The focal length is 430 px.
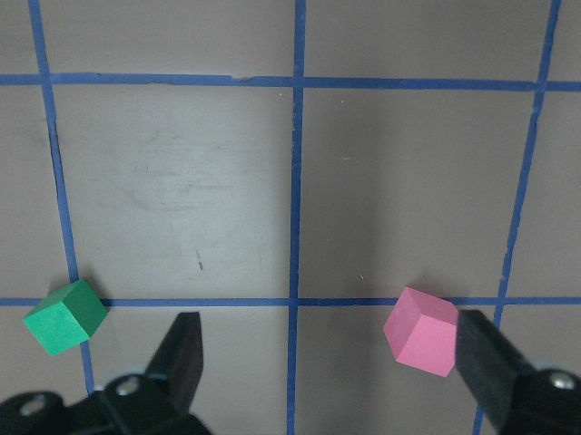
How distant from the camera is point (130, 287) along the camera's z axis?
1.535ft

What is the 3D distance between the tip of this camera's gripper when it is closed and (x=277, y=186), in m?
0.290

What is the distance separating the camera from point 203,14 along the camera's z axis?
387 mm

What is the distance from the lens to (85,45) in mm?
391

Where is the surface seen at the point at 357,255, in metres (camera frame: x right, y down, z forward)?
(0.065, 0.043, 0.466)

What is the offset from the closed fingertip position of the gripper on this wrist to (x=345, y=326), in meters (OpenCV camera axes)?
(0.044, 0.090, 0.333)

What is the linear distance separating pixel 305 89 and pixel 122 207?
22.3 cm

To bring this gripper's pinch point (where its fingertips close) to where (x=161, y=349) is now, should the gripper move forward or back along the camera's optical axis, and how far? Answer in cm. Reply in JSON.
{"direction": "back", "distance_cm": 4.1}

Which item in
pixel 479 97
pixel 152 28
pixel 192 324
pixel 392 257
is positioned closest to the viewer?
pixel 192 324

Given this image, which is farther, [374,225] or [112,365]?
[112,365]

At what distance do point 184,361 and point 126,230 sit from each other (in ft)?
1.174

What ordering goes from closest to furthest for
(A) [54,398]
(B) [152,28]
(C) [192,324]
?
1. (A) [54,398]
2. (C) [192,324]
3. (B) [152,28]

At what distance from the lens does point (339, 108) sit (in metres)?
0.417

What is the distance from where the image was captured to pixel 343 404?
1.727 ft

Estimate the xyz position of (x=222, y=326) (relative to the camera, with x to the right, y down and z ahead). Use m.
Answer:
(-0.086, 0.127, 0.487)

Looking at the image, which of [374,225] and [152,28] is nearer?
[152,28]

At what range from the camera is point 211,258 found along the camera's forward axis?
0.461 m

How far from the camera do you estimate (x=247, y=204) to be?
1.456 ft

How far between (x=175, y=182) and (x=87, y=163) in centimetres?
8.8

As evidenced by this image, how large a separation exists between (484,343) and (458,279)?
381 mm

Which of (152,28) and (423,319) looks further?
(423,319)

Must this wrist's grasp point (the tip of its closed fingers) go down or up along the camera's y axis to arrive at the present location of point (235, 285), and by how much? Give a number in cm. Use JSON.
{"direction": "down", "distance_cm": 3.9}

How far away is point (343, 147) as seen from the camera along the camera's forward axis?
1.408ft

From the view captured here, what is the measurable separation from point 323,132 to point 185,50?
151 mm

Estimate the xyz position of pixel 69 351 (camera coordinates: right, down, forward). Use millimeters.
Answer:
(-264, 156, 489)

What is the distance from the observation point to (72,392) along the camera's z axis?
507 mm

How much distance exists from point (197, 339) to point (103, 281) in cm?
37.4
